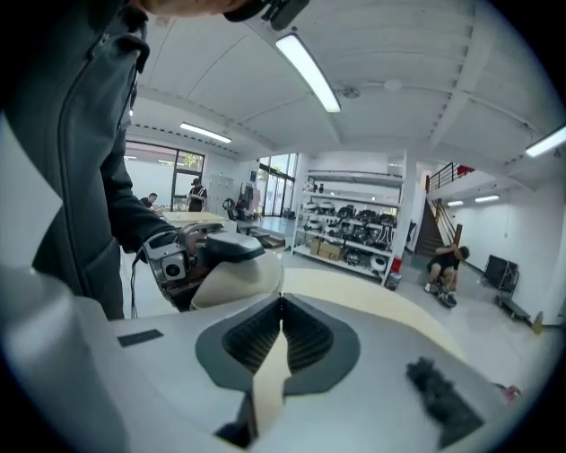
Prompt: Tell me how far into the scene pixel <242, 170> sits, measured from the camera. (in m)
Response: 5.225 m

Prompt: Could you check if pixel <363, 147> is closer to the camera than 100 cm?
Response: no

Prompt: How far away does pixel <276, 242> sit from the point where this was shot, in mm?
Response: 3614 mm

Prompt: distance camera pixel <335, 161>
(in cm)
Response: 671.9 cm

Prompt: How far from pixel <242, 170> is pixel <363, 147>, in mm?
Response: 4455 mm

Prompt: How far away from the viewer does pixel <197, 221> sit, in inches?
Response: 75.5 in

